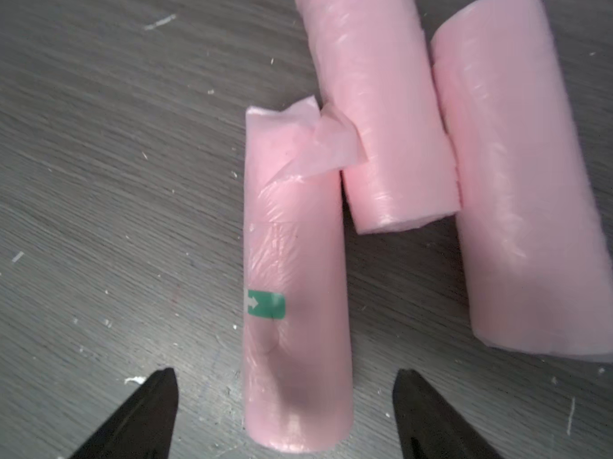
### The green-labelled roll at column 294, row 267: nearer than 2 centimeters to the end effector's fingertips? (yes/no)
no

